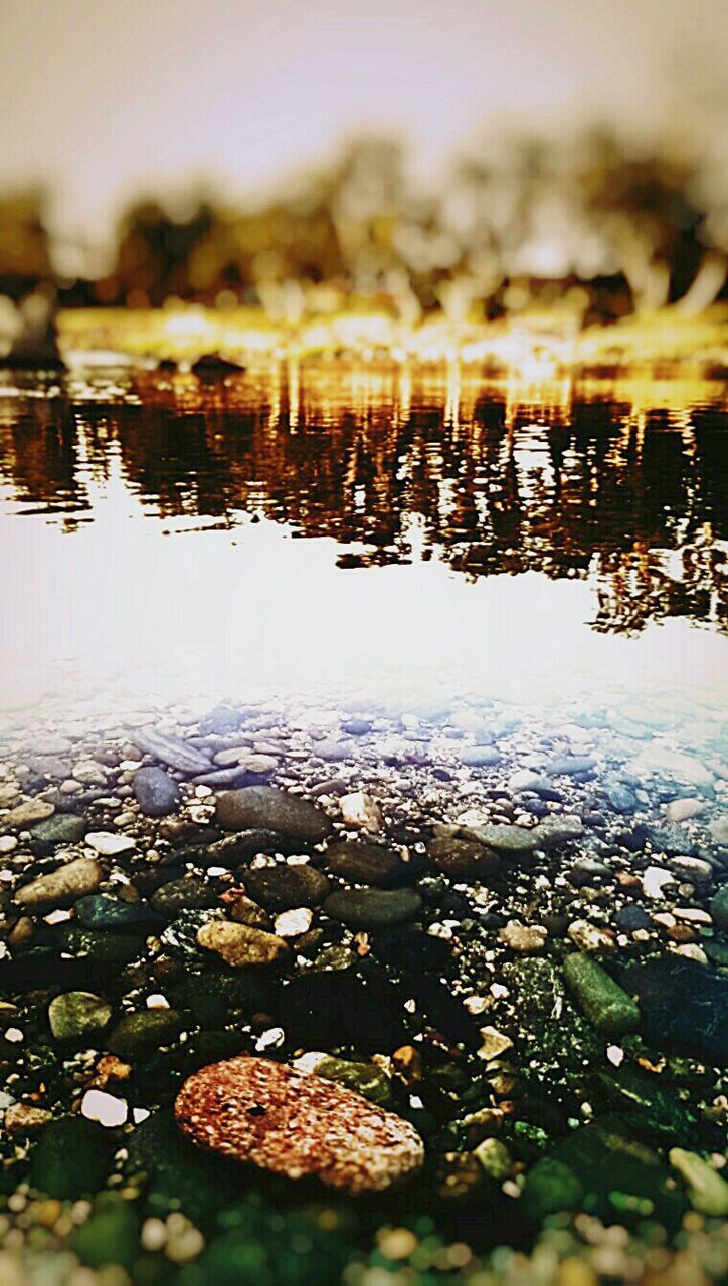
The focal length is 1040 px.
<question>is the mossy rock seen at (70, 1157) over 30 mm wide</question>
<answer>yes</answer>
<question>Can I get the width of the green pebble seen at (109, 1235)? Measure in millimetres.</question>
<answer>26 mm</answer>
<question>Figure out the length of the pebble seen at (296, 1125). Measure in millimetres.</question>
<answer>118 mm</answer>
<question>the depth at the green pebble seen at (109, 1235)? Measure in millimetres.</question>
<answer>447 mm</answer>
